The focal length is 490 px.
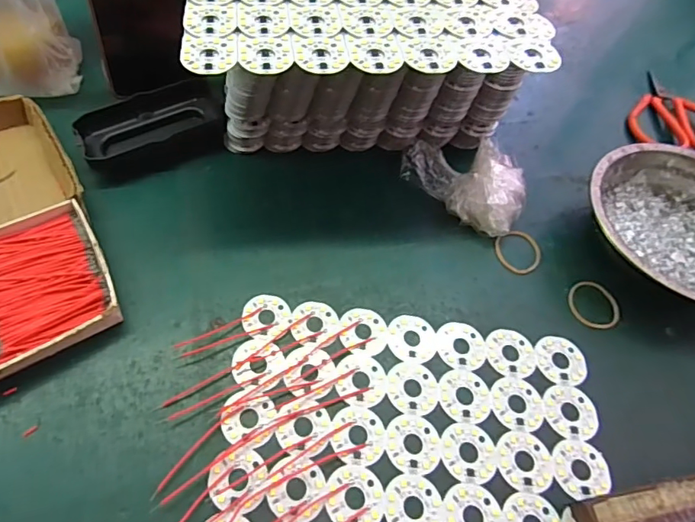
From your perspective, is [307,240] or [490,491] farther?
[307,240]

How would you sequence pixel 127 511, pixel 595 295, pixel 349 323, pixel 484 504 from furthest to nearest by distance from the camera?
pixel 595 295
pixel 349 323
pixel 484 504
pixel 127 511

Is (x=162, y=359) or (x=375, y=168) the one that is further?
(x=375, y=168)

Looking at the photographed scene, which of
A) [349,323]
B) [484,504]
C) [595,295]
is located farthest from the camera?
[595,295]

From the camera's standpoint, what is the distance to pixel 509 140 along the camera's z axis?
430 mm

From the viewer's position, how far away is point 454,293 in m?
0.346

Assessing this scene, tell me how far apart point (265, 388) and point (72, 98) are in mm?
293

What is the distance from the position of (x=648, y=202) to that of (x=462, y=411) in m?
0.230

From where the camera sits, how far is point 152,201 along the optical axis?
0.343m

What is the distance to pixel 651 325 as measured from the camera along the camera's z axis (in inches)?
14.03

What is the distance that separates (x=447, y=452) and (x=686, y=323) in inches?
7.55

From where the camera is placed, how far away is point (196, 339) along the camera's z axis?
0.985 ft

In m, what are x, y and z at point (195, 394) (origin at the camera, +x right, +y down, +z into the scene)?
(-0.090, 0.076, 0.285)

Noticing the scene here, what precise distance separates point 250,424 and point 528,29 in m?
0.284

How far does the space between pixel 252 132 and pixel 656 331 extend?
0.307 m

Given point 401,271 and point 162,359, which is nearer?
point 162,359

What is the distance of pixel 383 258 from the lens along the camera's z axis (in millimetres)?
351

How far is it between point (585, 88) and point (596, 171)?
0.148 m

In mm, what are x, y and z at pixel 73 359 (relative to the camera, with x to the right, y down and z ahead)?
(-165, 59, 285)

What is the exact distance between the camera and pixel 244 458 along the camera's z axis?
27.1cm

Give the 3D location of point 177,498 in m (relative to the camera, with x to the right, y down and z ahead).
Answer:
(-0.088, 0.120, 0.254)

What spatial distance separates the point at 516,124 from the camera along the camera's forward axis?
440 millimetres

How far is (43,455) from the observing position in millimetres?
256
